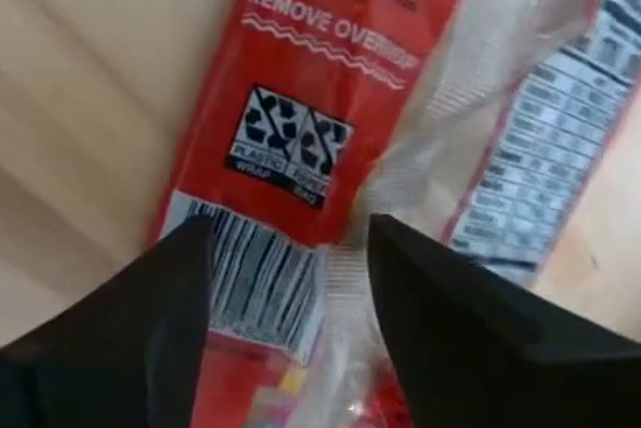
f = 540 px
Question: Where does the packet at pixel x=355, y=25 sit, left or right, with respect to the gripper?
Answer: right

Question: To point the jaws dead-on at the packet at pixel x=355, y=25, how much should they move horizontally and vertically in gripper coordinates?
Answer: 10 mm to the right, then 41 mm up

